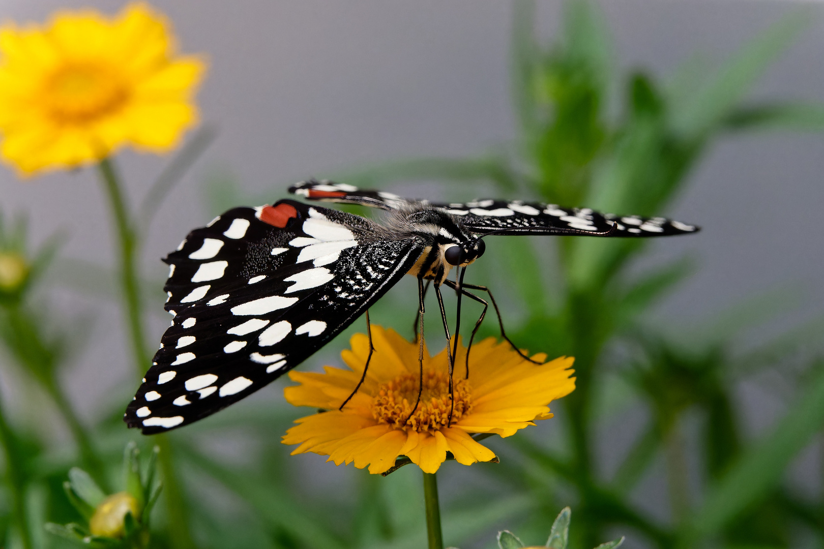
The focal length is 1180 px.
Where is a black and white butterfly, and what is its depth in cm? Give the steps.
Position in the image: (318, 283)
Edges: (128, 406), (689, 225)
Apparent span = sqrt((689 - 128)^2 + (406 - 225)^2) = 589 px
Real span: about 8.3 cm
Depth = focal length * real span / apparent span = 1180 * 8.3 / 589 = 16.6 cm
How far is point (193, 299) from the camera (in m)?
0.16
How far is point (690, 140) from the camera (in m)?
0.24
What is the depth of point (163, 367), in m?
0.15
